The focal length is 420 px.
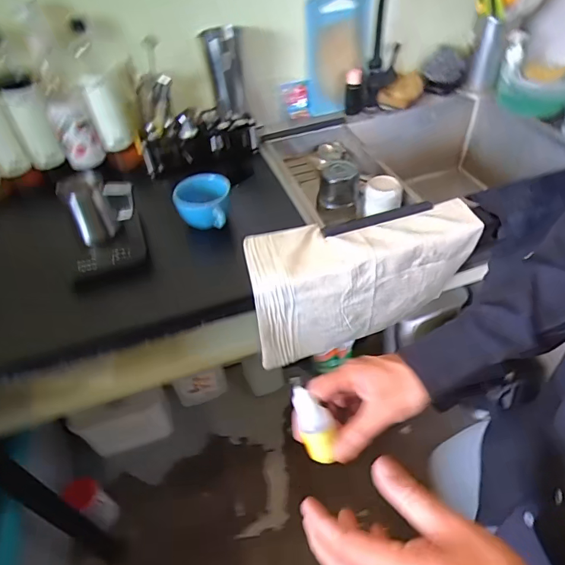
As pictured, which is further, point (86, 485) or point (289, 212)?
point (86, 485)

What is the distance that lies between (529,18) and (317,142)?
0.55 meters

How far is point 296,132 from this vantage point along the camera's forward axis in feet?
3.17

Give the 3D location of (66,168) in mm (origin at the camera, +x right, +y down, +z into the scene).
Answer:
(-432, -227, 844)

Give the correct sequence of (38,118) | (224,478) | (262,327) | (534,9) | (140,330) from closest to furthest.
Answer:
(140,330), (262,327), (38,118), (534,9), (224,478)

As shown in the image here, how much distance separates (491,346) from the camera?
39.2 centimetres

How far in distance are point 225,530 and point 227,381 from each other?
1.567ft

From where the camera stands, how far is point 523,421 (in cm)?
50.6

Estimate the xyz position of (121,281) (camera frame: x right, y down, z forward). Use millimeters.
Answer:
(-263, -1, 689)

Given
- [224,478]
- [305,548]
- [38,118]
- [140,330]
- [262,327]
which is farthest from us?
[224,478]

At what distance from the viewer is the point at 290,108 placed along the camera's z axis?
992 millimetres

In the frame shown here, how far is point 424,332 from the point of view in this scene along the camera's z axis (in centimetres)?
152.8

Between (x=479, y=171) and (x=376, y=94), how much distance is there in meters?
0.34

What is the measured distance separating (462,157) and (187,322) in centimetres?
87.8

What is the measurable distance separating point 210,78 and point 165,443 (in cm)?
112.3

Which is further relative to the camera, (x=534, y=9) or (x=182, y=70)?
(x=534, y=9)

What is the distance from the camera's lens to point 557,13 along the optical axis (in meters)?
1.00

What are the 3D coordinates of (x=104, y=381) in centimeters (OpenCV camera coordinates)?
(-32.5, 18.0, 76.9)

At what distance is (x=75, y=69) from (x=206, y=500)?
1193 mm

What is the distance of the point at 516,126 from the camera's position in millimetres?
1019

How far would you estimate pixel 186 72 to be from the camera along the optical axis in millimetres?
843

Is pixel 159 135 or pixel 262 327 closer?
pixel 262 327

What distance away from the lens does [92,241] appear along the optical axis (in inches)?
26.63
